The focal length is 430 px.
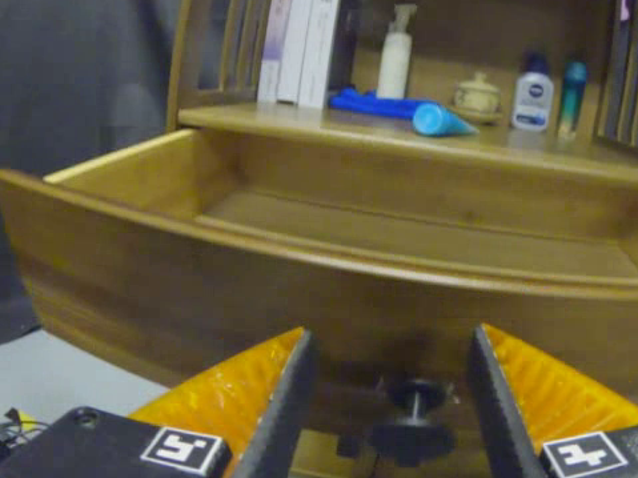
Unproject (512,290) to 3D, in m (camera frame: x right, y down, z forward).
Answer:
(0.060, 0.021, 0.126)

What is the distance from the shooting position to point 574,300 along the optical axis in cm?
12.2

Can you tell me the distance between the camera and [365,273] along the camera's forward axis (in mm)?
137

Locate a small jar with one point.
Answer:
(477, 96)

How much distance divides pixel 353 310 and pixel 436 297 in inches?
1.12

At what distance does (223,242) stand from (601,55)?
59.3cm

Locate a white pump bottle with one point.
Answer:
(394, 55)

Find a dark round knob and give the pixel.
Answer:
(410, 428)

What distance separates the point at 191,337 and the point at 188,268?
0.040 metres

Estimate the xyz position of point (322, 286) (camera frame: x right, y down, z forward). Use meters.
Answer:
(0.001, 0.018, 0.143)

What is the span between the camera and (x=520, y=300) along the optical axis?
126 millimetres

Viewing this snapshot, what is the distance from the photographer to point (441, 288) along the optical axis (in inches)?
5.19

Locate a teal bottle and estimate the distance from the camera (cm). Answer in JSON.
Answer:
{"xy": [572, 91], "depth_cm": 46.8}

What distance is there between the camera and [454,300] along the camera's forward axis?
0.434 feet

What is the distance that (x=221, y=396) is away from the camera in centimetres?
10.5

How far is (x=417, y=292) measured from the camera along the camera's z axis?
0.441 feet

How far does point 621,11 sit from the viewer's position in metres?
0.400

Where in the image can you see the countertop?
(609, 160)

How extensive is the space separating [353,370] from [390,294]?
4.3 cm

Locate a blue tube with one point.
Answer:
[401, 108]
